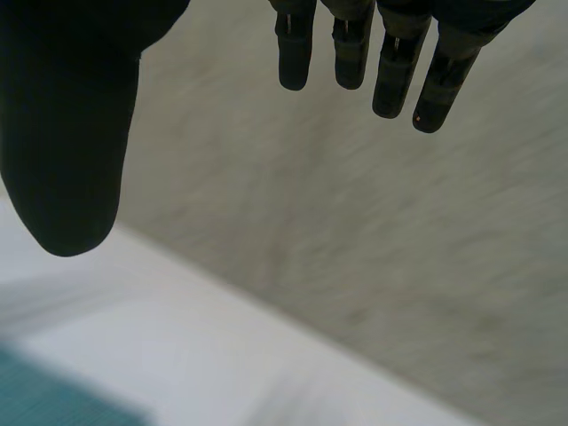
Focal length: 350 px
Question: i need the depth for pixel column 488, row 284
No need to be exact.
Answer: 54 centimetres from the camera.

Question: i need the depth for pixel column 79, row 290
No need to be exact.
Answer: 51 centimetres from the camera.

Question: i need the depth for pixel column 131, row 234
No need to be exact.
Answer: 73 centimetres from the camera.

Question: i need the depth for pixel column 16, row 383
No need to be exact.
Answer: 36 centimetres from the camera.

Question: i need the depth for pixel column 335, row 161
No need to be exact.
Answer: 63 centimetres from the camera.

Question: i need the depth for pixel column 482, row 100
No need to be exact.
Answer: 53 centimetres from the camera.

